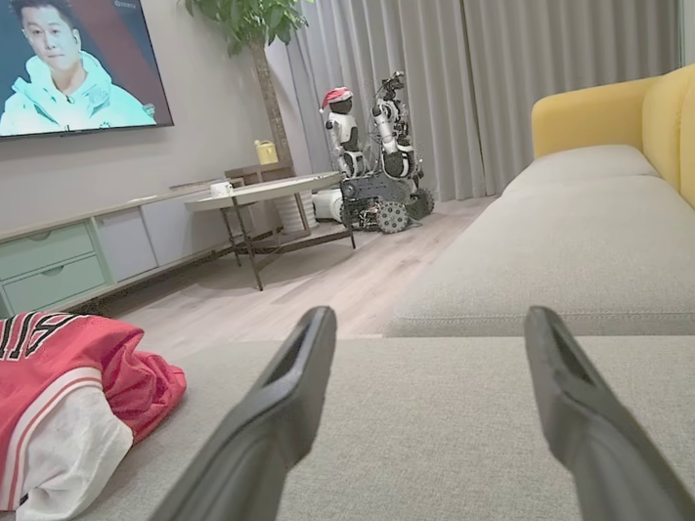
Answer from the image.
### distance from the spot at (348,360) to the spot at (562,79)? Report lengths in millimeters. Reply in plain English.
In the real scene, the spot at (348,360) and the spot at (562,79) are separated by 3494 mm, point to point.

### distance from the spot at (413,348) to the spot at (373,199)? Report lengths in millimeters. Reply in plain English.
In the real scene, the spot at (413,348) and the spot at (373,199) are separated by 2860 mm, point to point.

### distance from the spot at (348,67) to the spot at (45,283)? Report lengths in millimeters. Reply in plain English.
In the real scene, the spot at (348,67) and the spot at (45,283) are separated by 2842 mm, point to point.

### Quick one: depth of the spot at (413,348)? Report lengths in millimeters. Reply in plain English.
In camera coordinates, the spot at (413,348) has a depth of 540 mm.

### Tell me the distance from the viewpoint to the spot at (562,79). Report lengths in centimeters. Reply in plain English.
The camera is separated from the spot at (562,79) by 333.7 cm.

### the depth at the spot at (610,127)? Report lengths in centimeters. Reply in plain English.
The spot at (610,127) has a depth from the camera of 249.7 cm.

